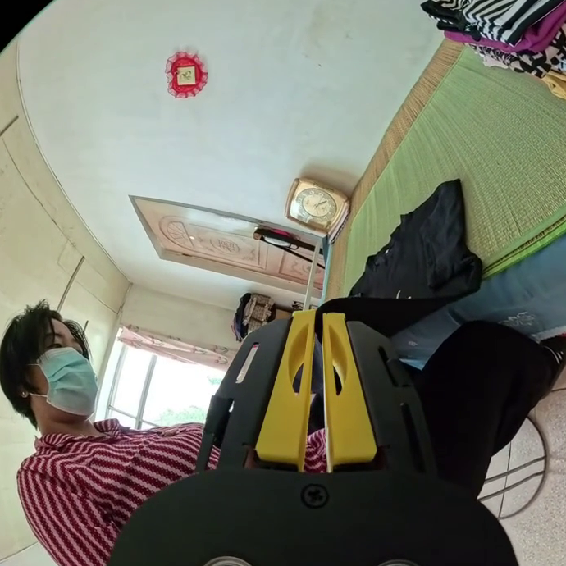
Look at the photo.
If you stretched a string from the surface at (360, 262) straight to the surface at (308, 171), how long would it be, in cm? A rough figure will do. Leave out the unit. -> 80
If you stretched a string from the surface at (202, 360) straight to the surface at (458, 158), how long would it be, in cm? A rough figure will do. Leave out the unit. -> 367
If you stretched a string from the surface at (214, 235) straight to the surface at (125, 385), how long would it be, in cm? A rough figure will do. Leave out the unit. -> 319
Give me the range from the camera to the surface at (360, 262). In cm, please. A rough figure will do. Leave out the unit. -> 105
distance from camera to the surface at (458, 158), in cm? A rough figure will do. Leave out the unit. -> 46
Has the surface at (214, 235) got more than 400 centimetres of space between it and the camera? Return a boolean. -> False
